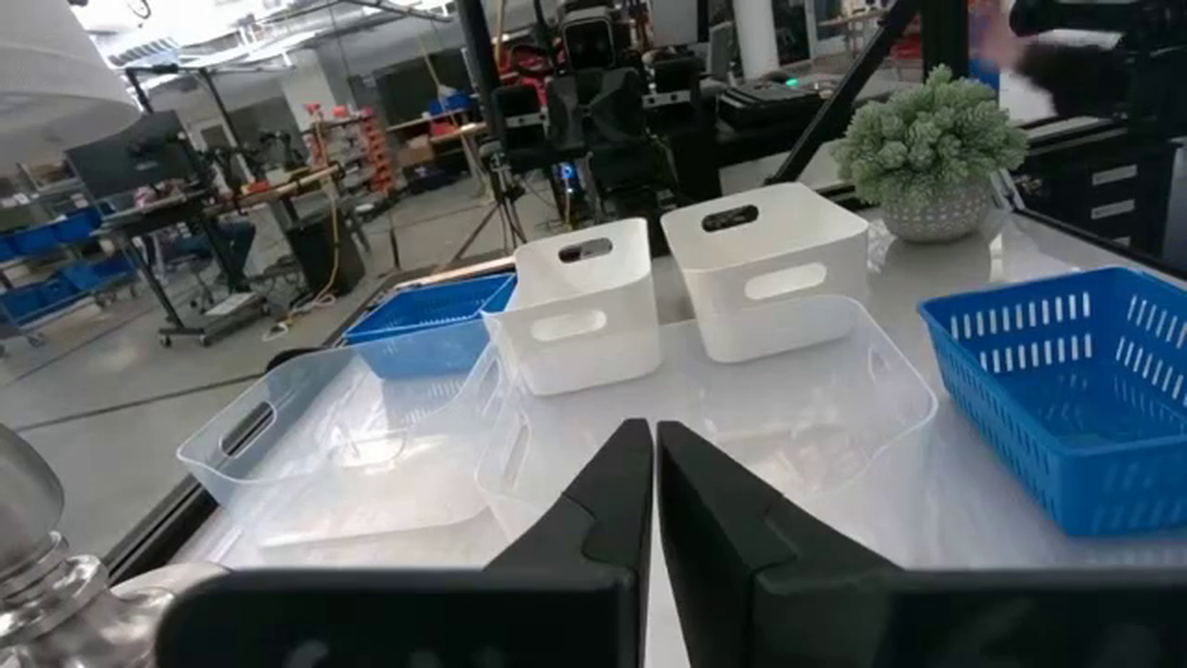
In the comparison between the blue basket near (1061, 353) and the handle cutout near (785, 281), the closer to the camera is the blue basket.
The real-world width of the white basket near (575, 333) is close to 0.139m.
